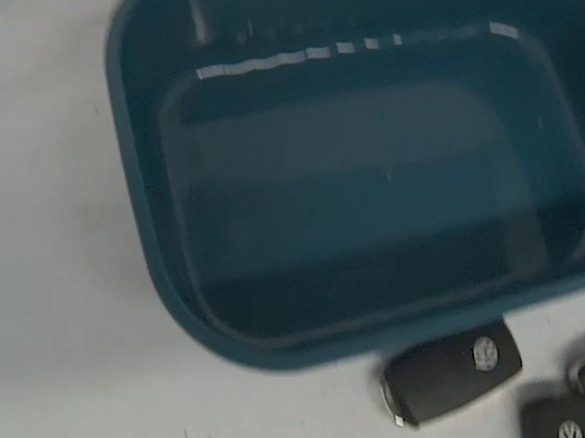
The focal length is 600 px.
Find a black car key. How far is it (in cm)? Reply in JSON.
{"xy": [438, 375], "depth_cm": 27.0}
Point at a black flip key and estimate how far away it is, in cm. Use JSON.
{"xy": [558, 420], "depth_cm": 27.5}
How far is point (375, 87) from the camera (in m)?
0.307
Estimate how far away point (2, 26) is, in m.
0.280
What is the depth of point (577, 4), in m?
0.295
